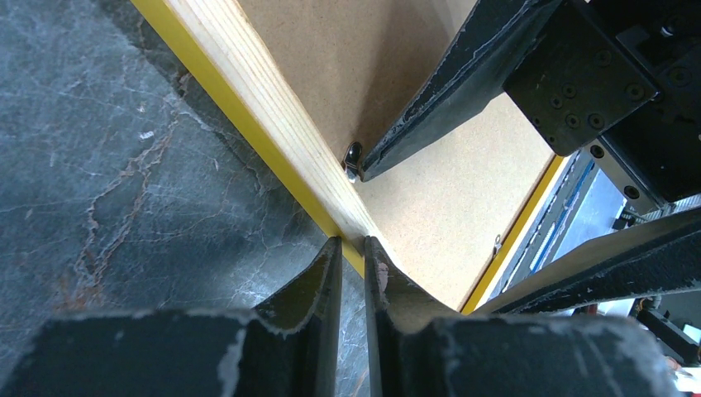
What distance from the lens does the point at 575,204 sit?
493 millimetres

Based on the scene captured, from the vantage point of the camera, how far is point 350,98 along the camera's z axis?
13.3cm

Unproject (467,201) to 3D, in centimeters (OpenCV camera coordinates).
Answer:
(7.1, 0.1, 22.6)

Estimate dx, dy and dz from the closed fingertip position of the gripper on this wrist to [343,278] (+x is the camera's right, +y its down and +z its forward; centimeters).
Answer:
(-0.4, 2.0, 2.8)

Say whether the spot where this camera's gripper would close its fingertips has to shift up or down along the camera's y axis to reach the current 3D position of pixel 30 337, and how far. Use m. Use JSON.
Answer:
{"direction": "down", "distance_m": 0.017}

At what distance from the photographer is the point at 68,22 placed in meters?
0.079

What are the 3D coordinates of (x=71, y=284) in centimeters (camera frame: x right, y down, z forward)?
(-7.6, 2.3, 9.4)

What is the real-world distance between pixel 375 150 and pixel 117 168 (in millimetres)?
81

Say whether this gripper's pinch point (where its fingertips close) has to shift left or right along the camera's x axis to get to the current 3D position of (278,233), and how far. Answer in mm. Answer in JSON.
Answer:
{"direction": "left", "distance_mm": 28}

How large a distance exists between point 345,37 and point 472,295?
0.226m

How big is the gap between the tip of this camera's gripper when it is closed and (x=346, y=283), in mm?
39

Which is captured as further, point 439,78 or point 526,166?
point 526,166

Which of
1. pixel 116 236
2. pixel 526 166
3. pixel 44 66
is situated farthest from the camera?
pixel 526 166

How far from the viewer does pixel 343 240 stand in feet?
0.468

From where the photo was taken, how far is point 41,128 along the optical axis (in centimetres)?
8.1

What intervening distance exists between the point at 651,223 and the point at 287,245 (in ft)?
0.399

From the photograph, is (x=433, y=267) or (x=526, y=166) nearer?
(x=433, y=267)

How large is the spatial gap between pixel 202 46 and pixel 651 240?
121 millimetres

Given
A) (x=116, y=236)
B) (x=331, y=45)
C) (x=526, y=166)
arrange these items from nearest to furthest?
1. (x=116, y=236)
2. (x=331, y=45)
3. (x=526, y=166)

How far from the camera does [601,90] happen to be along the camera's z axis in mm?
121

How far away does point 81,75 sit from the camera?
8.3 centimetres

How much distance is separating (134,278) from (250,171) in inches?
1.88

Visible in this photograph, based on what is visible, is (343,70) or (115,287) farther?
(343,70)

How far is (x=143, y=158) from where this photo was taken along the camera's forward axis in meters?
0.097

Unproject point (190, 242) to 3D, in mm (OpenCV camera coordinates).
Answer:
(-53, 14, 115)

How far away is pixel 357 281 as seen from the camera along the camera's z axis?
0.186 metres

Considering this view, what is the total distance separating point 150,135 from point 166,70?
0.71 inches
